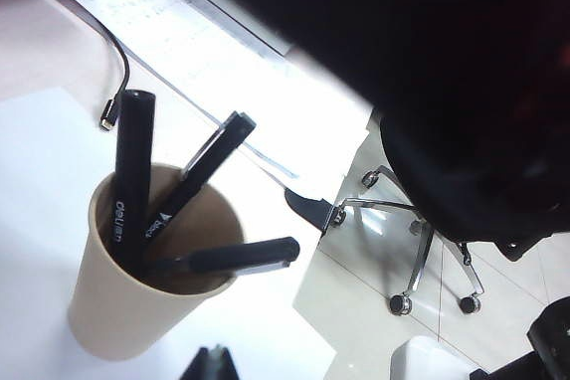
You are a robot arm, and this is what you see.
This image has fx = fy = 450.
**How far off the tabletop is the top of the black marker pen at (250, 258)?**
About 0.127 meters

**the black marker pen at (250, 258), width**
About 0.012 meters

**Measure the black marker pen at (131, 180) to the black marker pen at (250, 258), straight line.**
About 0.062 meters

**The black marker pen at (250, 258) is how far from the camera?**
About 0.189 meters

